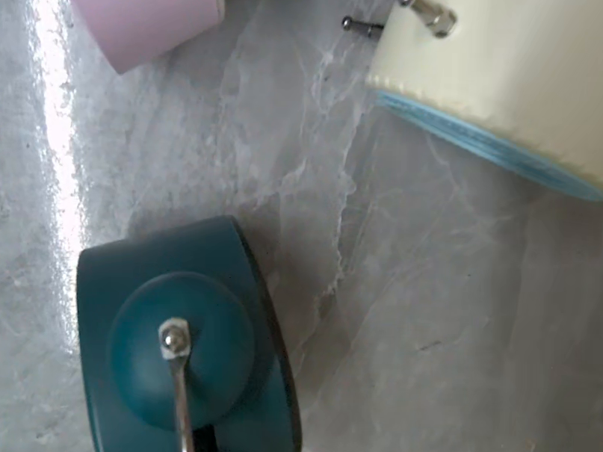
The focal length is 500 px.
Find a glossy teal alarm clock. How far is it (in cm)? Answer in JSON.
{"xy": [190, 392], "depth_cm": 11.7}
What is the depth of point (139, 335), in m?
0.12
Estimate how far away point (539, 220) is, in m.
0.21
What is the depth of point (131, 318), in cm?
12.0
